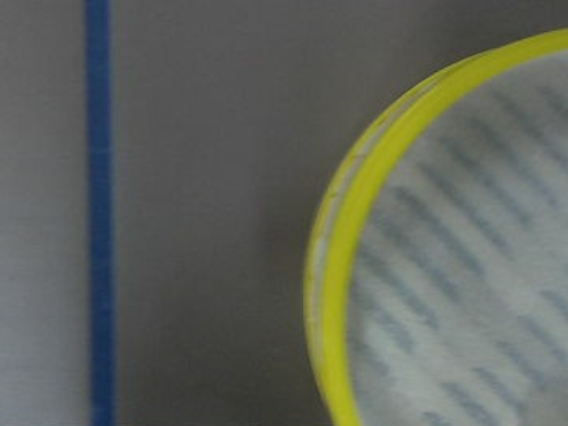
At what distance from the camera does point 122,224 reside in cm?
31.0

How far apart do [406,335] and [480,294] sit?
3.4 centimetres

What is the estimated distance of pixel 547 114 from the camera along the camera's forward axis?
0.955 feet

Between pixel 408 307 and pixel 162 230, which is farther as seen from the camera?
pixel 162 230

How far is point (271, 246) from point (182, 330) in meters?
0.05

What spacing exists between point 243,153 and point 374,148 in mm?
73

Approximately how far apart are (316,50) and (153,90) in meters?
0.07

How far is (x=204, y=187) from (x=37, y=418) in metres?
0.12

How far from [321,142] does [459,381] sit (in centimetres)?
11.2

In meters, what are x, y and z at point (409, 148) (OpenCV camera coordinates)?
(0.049, -0.025, 0.286)

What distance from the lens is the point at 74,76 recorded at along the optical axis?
0.996 feet

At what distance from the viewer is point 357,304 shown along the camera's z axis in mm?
288

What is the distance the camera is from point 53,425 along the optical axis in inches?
12.34

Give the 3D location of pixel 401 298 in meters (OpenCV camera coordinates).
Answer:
(0.046, 0.033, 0.290)

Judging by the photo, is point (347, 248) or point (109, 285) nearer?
point (347, 248)

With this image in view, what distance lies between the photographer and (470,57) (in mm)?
312

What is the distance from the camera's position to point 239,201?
31.2 cm

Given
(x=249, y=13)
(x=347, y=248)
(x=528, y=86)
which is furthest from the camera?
(x=249, y=13)

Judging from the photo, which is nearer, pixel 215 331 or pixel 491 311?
pixel 491 311

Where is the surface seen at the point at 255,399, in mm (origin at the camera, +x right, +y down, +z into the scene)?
(-12, 80, 319)

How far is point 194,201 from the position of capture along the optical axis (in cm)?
31.1

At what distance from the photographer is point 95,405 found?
31.4 centimetres

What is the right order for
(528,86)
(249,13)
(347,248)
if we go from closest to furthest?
(347,248), (528,86), (249,13)
